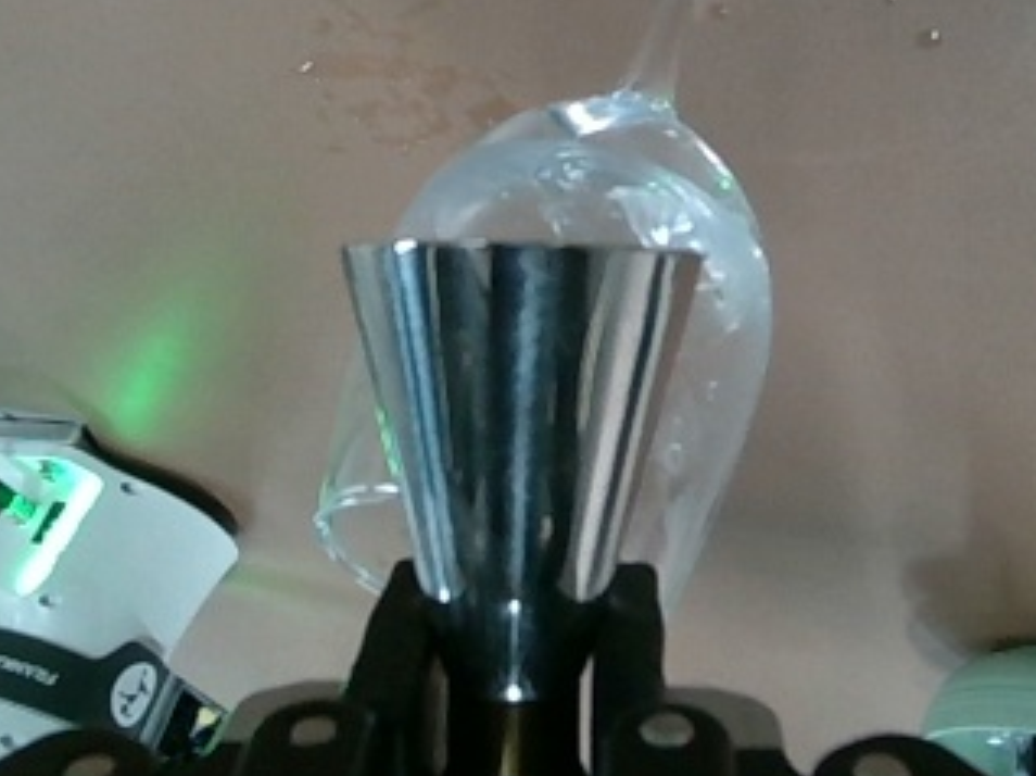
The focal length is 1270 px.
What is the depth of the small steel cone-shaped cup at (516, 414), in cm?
13.7
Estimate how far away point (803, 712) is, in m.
0.83
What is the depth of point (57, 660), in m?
0.72
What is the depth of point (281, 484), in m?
0.74
